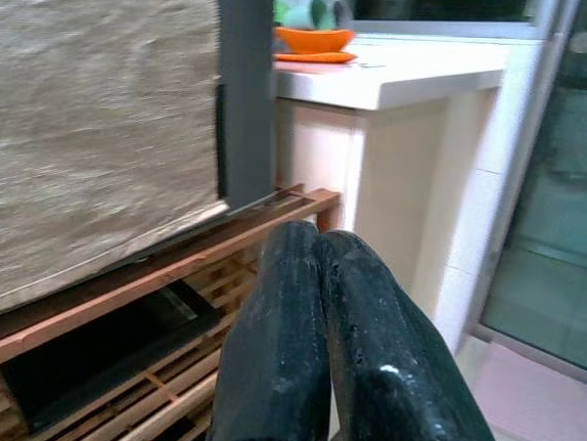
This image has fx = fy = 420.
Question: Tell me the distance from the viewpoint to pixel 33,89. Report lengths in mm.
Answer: 277mm

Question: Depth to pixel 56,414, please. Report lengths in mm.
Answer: 438mm

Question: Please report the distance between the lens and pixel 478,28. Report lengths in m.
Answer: 0.932m

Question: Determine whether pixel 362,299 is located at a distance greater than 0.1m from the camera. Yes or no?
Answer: no

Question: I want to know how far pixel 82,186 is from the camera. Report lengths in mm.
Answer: 324mm

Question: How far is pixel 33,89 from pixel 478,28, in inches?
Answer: 37.3in

